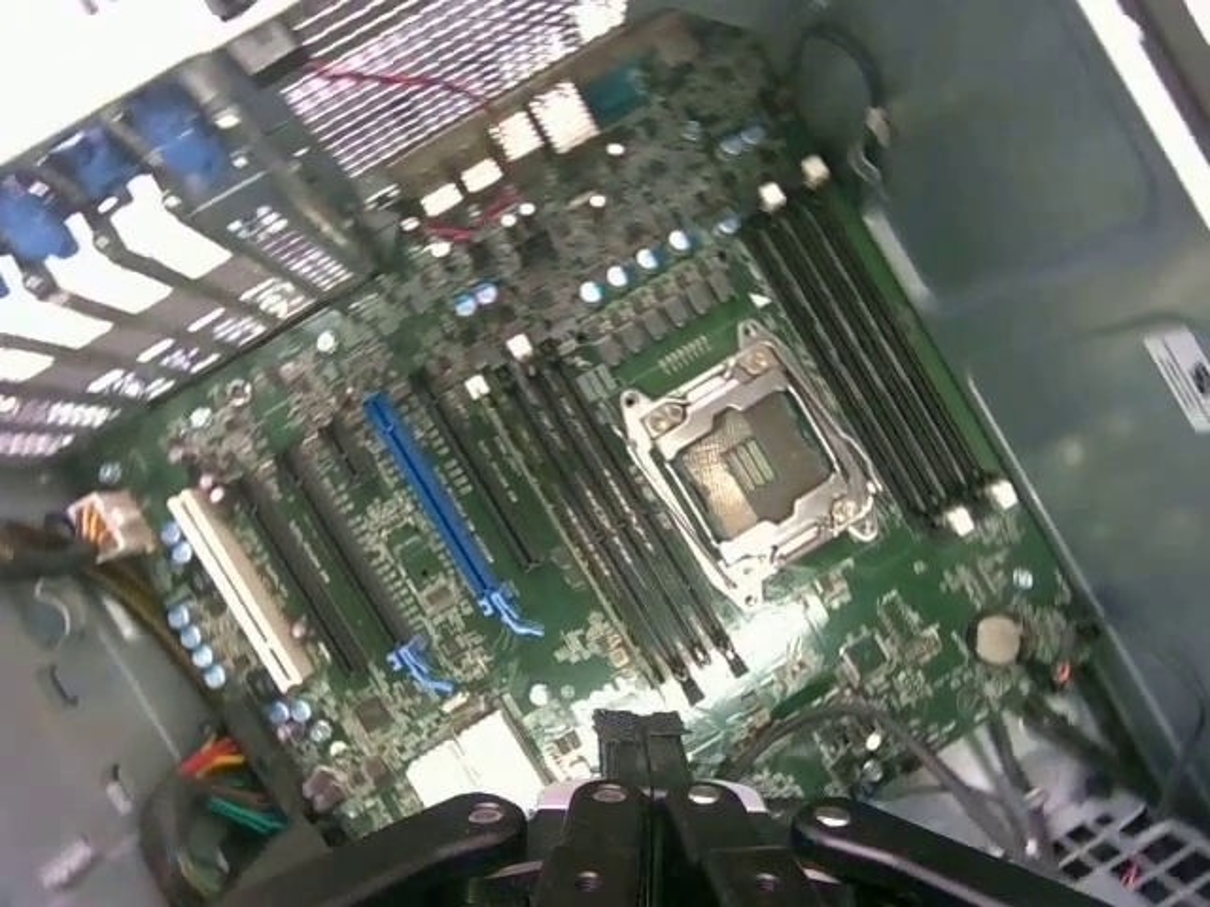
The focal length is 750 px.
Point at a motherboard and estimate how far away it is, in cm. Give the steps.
Pixel: (636, 444)
Edges: (256, 704), (911, 308)
Size in the image = sqrt((911 - 256)^2 + (704 - 308)^2) = 765 px
True size: about 31.1 cm
Distance = focal length * true size / size in the image = 750 * 31.1 / 765 = 30.5 cm
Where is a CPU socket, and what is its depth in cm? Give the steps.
Pixel: (759, 477)
Edges: (699, 376), (809, 551)
Size in the image = sqrt((809 - 699)^2 + (551 - 376)^2) = 207 px
True size: about 8.4 cm
Distance = focal length * true size / size in the image = 750 * 8.4 / 207 = 30.4 cm
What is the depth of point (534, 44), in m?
0.25
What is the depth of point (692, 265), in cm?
30.4
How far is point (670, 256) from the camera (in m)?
0.30
